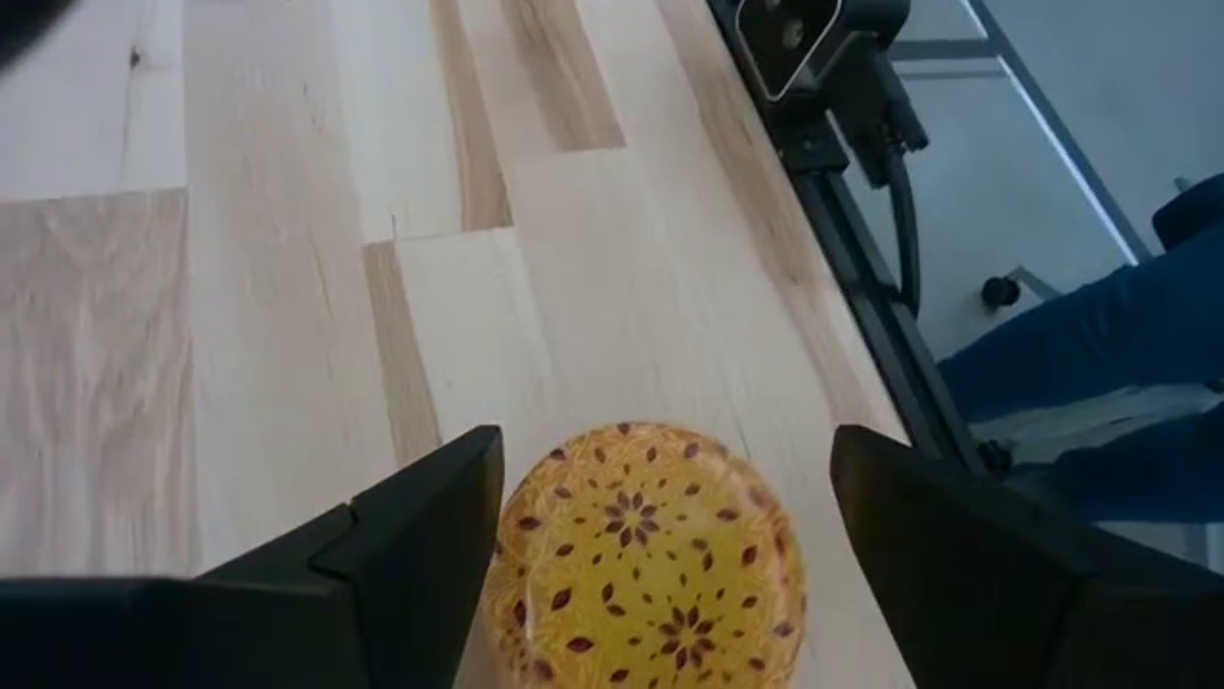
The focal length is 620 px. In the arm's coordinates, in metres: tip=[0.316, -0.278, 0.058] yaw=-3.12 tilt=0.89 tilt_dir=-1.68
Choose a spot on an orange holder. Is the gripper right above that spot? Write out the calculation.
Orange holder: at (649, 557)
Where the gripper would land: (655, 486)
Gap right in the picture ~ -0.002 m
Gap up in the picture ~ -0.014 m
Picture right, in the arm's axes = (cos(yaw), sin(yaw)) = (cos(-3.12), sin(-3.12)) = (-1.000, -0.022)
Picture up, in the arm's axes = (-sin(yaw), cos(yaw)) = (0.022, -1.000)
Move = gap right * picture right + gap up * picture up = -0.002 * (-1.000, -0.022) + (-0.014) * (0.022, -1.000) = (0.002, 0.014) m
Target = tip + move = (0.316, -0.278) + (0.002, 0.014) = (0.318, -0.264) m
Length of the move = sqrt(0.002**2 + 0.014**2) = 0.014 m
Lined up (within 0.02 m)? 0.014 < 0.02, so yes
